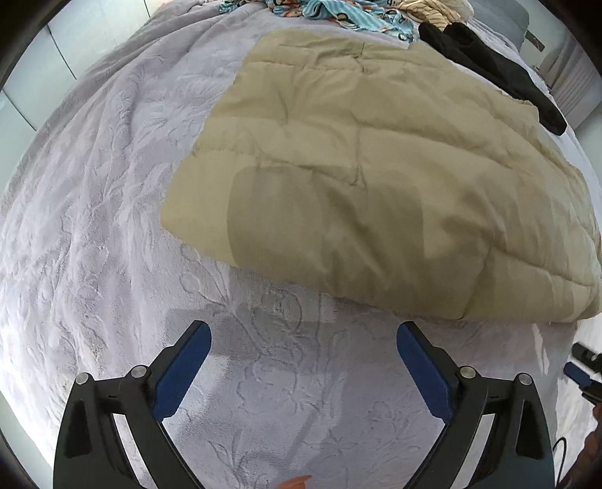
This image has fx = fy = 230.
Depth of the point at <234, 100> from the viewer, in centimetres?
14.6 centimetres
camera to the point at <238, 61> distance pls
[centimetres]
22.2 centimetres
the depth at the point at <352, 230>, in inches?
4.9 inches
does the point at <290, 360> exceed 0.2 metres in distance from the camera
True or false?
False
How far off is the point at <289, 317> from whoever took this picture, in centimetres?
14.4 centimetres
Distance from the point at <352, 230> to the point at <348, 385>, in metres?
0.099 metres
